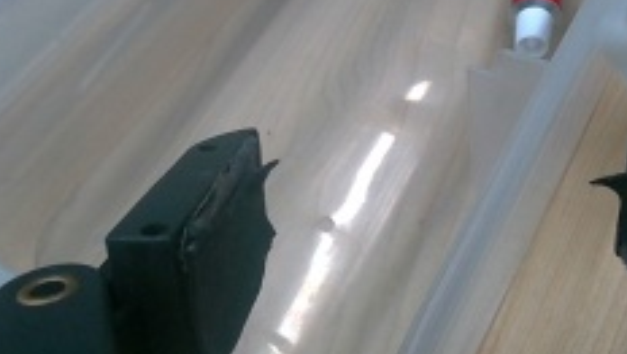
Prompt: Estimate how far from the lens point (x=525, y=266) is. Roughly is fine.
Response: Point (x=525, y=266) has a depth from the camera of 193 mm.

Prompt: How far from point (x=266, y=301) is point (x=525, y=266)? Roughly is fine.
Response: As the crow flies, point (x=525, y=266) to point (x=266, y=301) is 92 mm.

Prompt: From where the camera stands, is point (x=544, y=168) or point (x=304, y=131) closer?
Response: Between point (x=544, y=168) and point (x=304, y=131), the one more in the foreground is point (x=544, y=168).

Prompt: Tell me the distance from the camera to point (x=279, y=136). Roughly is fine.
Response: From the look of it, point (x=279, y=136) is 248 mm from the camera.

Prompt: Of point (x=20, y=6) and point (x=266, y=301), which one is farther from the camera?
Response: Between point (x=266, y=301) and point (x=20, y=6), the more distant from the lens is point (x=20, y=6).

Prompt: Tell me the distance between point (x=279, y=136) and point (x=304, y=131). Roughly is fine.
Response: The direct distance between point (x=279, y=136) and point (x=304, y=131) works out to 10 mm.

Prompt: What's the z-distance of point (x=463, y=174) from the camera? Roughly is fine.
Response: The depth of point (x=463, y=174) is 217 mm.

